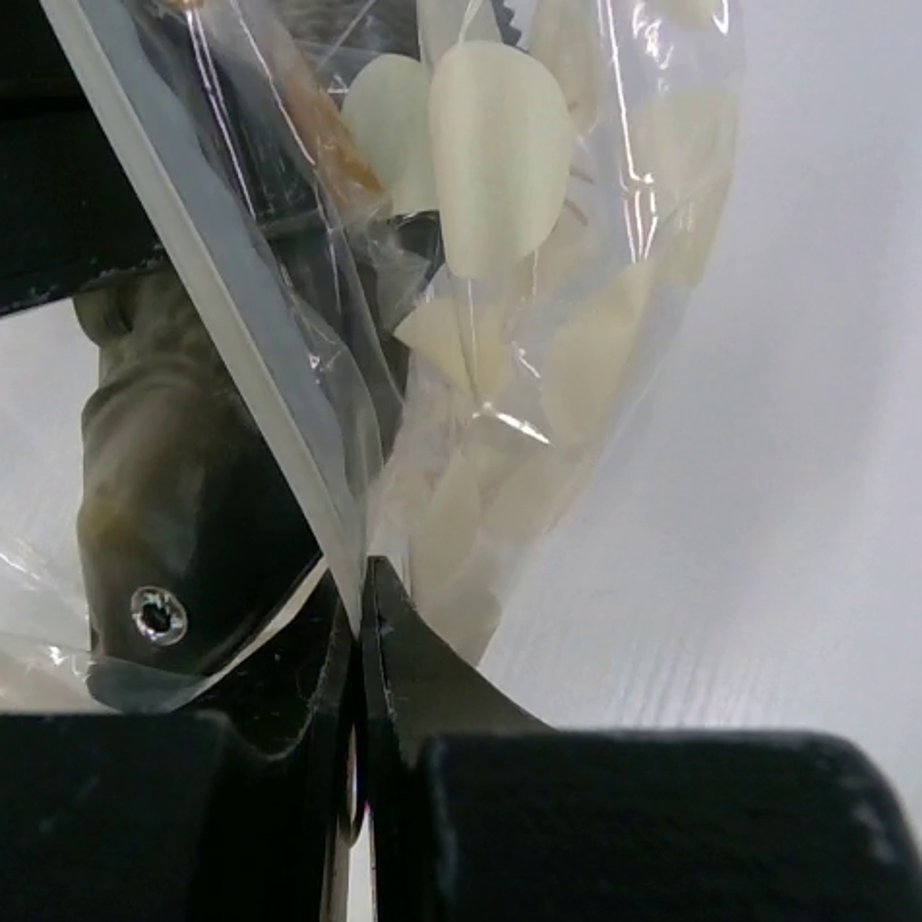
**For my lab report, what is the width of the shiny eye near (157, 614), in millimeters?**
Something like 10mm.

